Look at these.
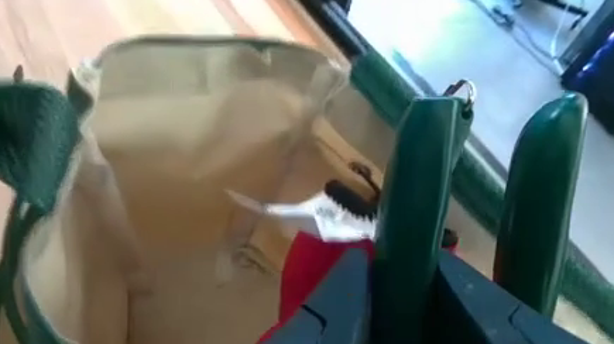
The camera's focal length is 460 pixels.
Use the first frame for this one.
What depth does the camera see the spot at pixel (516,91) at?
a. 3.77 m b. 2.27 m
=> b. 2.27 m
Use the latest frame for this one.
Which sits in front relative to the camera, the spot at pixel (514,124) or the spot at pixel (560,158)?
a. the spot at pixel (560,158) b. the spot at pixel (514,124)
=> a. the spot at pixel (560,158)
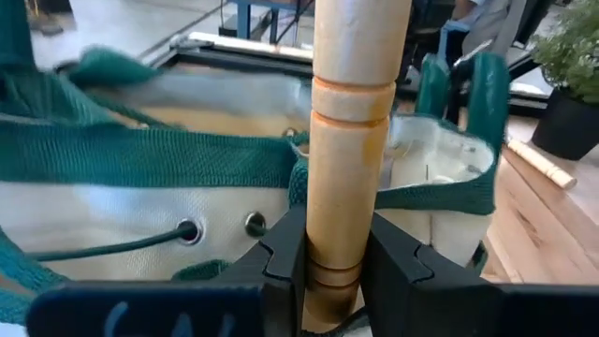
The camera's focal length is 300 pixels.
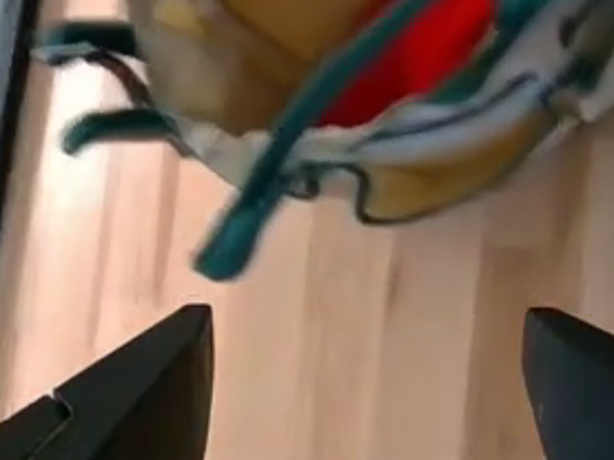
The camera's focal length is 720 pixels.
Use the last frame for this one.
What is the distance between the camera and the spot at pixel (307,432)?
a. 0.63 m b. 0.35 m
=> b. 0.35 m
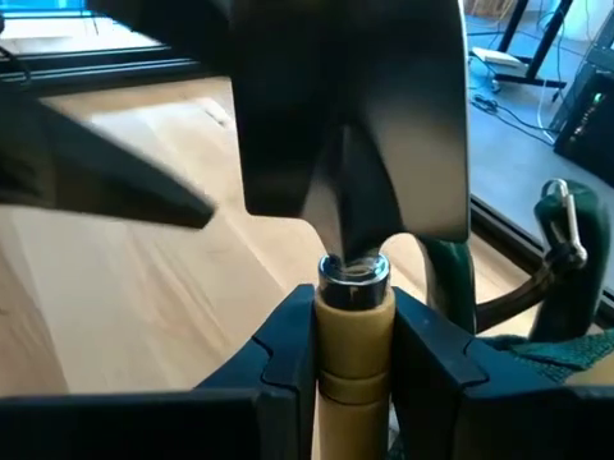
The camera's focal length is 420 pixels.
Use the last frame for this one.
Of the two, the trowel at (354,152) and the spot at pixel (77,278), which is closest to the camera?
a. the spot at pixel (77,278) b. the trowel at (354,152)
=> b. the trowel at (354,152)
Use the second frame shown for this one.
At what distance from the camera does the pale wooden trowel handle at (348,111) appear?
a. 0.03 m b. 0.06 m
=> b. 0.06 m
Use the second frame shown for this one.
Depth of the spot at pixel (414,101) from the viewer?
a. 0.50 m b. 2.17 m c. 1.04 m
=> a. 0.50 m
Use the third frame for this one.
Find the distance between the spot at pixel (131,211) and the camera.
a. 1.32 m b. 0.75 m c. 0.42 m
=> c. 0.42 m
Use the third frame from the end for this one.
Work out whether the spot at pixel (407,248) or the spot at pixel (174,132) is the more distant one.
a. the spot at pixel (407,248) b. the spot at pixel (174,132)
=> b. the spot at pixel (174,132)
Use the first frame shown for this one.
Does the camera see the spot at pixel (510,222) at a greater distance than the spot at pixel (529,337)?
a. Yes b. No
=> a. Yes
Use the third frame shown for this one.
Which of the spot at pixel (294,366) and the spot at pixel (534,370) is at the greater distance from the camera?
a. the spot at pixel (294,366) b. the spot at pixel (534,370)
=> a. the spot at pixel (294,366)
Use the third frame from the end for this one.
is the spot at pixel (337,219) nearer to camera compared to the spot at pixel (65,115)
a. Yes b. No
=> a. Yes
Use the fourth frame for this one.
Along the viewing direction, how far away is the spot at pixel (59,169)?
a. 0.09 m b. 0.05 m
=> a. 0.09 m
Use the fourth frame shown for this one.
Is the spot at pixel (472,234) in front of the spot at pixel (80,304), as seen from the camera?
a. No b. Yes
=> a. No
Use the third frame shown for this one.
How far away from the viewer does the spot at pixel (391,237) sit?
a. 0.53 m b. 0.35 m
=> b. 0.35 m
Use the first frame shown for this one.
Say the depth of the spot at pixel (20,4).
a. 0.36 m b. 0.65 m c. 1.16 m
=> a. 0.36 m
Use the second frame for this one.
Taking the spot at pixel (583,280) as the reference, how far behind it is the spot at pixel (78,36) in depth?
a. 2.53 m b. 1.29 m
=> a. 2.53 m
